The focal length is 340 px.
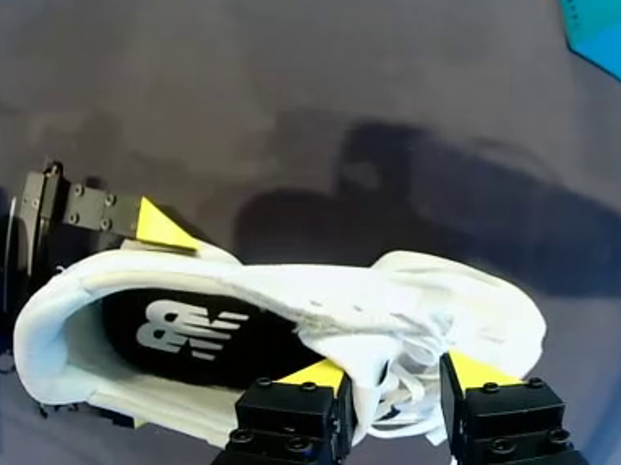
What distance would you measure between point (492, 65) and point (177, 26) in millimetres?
255

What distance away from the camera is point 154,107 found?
7.98 inches

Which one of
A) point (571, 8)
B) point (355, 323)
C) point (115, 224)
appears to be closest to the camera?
point (355, 323)

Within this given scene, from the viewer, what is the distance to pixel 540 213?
23.8cm

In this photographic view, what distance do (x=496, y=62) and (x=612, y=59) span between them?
6.78 inches

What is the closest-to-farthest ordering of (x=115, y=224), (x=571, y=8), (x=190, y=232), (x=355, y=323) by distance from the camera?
(x=355, y=323), (x=115, y=224), (x=190, y=232), (x=571, y=8)

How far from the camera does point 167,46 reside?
0.203 m

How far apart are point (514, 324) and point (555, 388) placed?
6.98 inches

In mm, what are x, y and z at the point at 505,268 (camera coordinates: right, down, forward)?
(149, 29, 233)

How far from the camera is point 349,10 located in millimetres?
219

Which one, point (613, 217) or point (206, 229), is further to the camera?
point (613, 217)

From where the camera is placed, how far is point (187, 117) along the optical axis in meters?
0.206

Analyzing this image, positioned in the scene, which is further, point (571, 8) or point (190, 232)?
point (571, 8)

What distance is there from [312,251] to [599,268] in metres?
0.285

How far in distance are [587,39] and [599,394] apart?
402 mm

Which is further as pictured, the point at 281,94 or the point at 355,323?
the point at 281,94

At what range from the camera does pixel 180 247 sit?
16.8 cm

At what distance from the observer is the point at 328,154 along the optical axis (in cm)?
21.7

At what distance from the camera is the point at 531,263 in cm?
23.6

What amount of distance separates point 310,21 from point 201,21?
0.081m

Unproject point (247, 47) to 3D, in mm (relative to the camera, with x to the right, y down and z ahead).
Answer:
(-51, -125, 210)

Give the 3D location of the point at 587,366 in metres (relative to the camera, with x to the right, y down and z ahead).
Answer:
(0.276, 0.147, 0.246)

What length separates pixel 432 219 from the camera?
22.5cm
